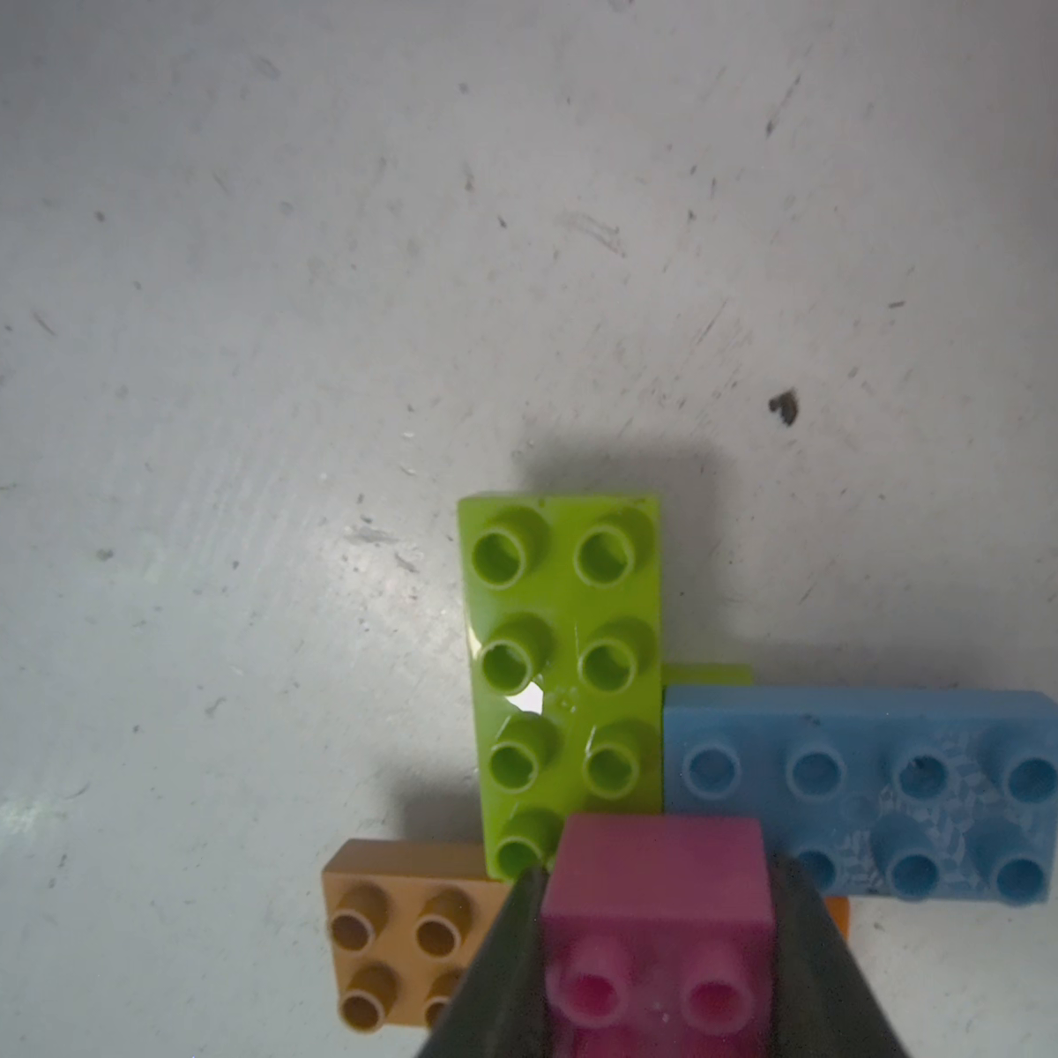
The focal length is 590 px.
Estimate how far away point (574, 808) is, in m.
0.10
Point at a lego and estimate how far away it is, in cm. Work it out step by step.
Pixel: (907, 787)
Endpoints: (860, 895), (868, 690)
Size in the image = √((868 − 860)² + (895 − 690)²) = 205 px
Actual size ≈ 3.0 cm
Depth = focal length × actual size / size in the image = 590 × 3.0 / 205 = 8.6 cm
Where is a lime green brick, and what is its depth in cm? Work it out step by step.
Pixel: (560, 556)
Endpoints: (472, 687), (662, 682)
Size in the image = √((662 − 472)² + (687 − 682)²) = 190 px
Actual size ≈ 2.9 cm
Depth = focal length × actual size / size in the image = 590 × 2.9 / 190 = 9.0 cm
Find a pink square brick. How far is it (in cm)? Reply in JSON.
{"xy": [654, 912], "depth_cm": 7.8}
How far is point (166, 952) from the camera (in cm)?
13.1
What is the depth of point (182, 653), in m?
0.11
